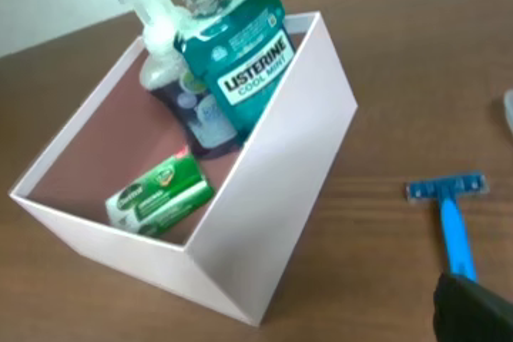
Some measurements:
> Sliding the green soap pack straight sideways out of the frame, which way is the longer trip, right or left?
right
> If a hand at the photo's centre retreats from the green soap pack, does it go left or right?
right
